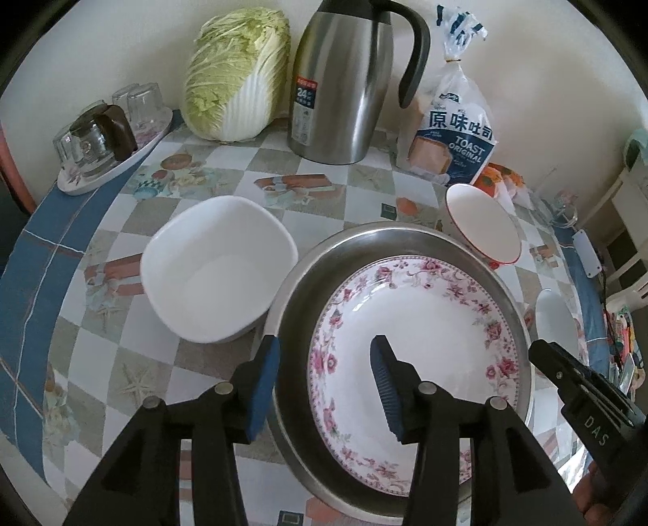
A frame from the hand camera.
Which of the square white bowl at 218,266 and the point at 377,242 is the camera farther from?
the square white bowl at 218,266
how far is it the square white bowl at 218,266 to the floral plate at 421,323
19.1 centimetres
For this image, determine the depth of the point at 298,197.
28.2 centimetres
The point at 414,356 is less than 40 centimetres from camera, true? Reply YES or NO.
YES
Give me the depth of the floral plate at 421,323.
19.2 centimetres
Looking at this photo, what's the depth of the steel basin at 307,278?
16.7 centimetres
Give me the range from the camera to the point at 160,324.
19.2 centimetres
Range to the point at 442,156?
29.5 centimetres
